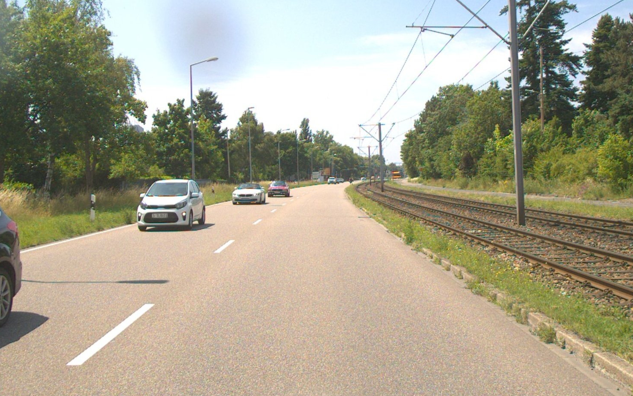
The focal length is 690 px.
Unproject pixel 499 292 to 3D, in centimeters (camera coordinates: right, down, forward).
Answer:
(233, 114, 882)

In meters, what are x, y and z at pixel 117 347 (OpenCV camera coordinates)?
(-1.78, 1.27, 6.27)

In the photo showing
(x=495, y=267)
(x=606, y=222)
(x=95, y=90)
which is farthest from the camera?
(x=95, y=90)

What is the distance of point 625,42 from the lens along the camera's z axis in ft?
213

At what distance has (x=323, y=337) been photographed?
260 inches

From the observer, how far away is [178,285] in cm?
982

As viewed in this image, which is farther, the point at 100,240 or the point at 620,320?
the point at 100,240

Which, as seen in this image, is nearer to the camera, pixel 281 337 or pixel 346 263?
pixel 281 337

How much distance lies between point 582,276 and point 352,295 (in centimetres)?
356

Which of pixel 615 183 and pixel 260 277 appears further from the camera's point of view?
pixel 615 183

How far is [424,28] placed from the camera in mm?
21144

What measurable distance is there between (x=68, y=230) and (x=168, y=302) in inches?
463

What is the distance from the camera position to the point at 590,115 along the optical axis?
68755mm

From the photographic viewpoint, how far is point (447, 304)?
832 centimetres

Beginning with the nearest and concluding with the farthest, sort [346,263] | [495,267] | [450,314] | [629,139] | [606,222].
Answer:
1. [450,314]
2. [495,267]
3. [346,263]
4. [606,222]
5. [629,139]

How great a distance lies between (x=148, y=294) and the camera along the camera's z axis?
897 centimetres

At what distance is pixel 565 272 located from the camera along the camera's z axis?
10672 mm

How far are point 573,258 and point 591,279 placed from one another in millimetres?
2961

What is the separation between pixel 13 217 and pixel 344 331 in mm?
3879

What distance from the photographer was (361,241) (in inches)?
651

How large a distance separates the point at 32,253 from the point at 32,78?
2549 centimetres

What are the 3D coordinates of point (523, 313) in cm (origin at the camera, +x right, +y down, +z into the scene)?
(232, 123, 774)

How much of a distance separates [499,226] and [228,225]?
8.24m
